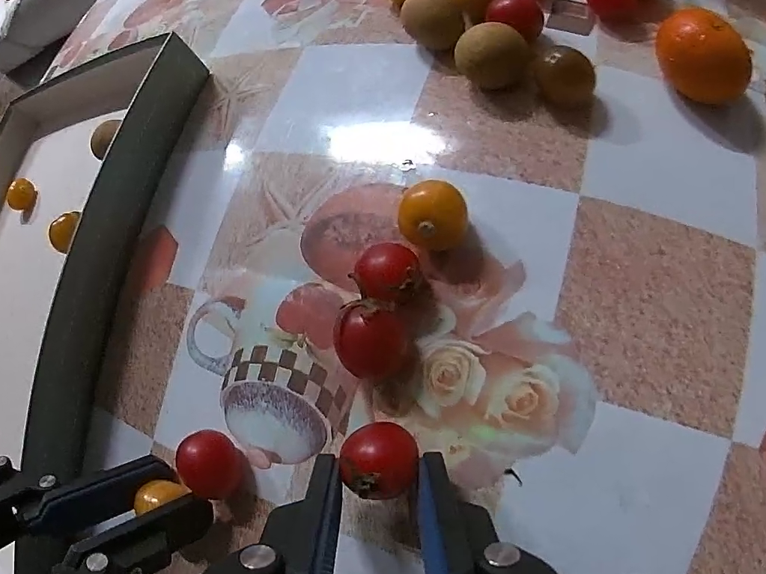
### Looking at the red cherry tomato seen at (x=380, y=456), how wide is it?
~2.0 centimeters.

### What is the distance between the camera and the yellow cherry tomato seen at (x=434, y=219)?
~12.9 centimeters.

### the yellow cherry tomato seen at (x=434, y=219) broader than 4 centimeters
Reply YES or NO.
NO.

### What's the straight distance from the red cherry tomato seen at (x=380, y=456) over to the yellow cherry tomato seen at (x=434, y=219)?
~6.8 centimeters.

